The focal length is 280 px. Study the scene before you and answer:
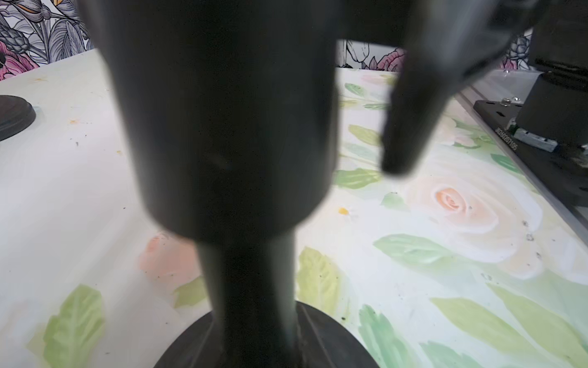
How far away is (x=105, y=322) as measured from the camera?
146 millimetres

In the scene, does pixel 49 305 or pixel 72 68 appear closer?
pixel 49 305

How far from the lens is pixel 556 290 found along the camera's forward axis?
7.64 inches

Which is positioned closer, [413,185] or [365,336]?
[365,336]

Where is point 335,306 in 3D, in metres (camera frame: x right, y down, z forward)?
(0.022, 0.066, 0.169)

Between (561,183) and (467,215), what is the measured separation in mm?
102

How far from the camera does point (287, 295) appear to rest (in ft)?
0.207

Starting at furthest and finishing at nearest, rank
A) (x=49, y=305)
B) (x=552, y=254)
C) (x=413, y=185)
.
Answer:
(x=413, y=185)
(x=552, y=254)
(x=49, y=305)

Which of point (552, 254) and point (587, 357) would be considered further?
point (552, 254)

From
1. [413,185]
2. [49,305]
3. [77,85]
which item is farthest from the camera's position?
[77,85]

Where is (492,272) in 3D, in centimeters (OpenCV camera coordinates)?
(12.7, 5.3, 20.0)

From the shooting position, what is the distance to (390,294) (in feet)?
0.588

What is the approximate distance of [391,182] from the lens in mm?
267

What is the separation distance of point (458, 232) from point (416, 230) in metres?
0.031

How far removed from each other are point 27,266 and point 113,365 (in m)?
0.096

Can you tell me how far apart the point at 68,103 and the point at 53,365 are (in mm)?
344

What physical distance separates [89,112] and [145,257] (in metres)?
0.265

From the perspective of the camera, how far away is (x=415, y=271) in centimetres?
19.4

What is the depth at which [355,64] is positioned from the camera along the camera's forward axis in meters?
0.609

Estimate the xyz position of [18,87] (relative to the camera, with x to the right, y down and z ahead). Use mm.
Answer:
(-420, -136, 371)

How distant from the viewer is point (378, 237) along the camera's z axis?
8.37 inches

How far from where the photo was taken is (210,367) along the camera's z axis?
0.069m

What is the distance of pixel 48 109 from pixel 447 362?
47.3 centimetres
